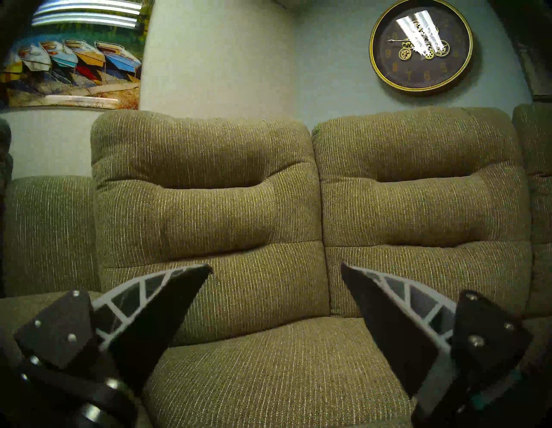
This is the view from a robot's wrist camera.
Operator: Depth of the spot at pixel <213, 160> from the viewer (cm)? A rough figure will do.
Robot: 61cm
Operator: The spot at pixel <342, 151>: more than 30cm from the lens or not? Yes or no?
Robot: yes
Operator: Please report the distance between the lens and the spot at pixel <156, 36>. I need it in cm. A rough figure will do.
Robot: 90cm
Operator: Which is the closer of the two, the spot at pixel <188, 45> or the spot at pixel <155, 229>?
Robot: the spot at pixel <155, 229>
